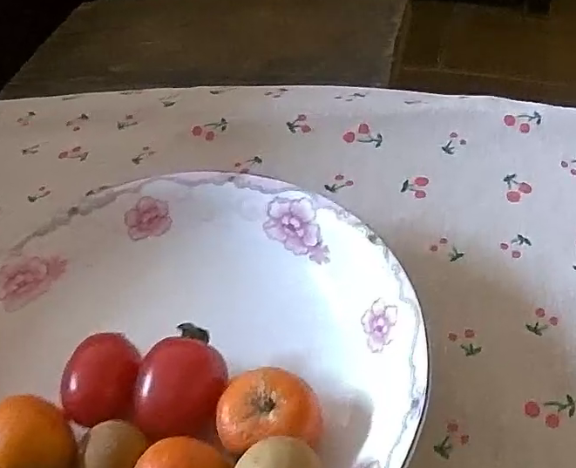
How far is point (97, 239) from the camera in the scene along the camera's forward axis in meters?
0.271

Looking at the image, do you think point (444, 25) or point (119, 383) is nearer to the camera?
point (119, 383)

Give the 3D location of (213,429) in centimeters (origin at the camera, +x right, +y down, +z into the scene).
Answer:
(-2.4, 6.3, 20.4)

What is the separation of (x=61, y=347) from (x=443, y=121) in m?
0.212

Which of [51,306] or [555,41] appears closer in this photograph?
[51,306]

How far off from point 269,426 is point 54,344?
0.108 metres

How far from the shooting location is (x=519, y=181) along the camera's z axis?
294 mm

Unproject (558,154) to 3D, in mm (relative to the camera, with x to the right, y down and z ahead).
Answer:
(133, -43, 300)

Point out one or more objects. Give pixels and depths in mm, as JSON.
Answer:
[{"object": "white floral bowl", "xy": [233, 267], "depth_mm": 263}, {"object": "brown stool", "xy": [215, 30], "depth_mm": 451}]

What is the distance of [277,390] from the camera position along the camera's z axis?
7.82 inches

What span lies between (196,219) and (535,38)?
785 mm

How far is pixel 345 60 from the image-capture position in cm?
40.1

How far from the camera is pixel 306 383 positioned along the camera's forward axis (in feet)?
0.740

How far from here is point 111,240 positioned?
0.894 feet

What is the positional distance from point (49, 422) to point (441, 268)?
164 millimetres

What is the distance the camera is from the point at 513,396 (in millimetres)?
218

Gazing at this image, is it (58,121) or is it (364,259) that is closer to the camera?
(364,259)

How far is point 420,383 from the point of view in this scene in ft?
0.617
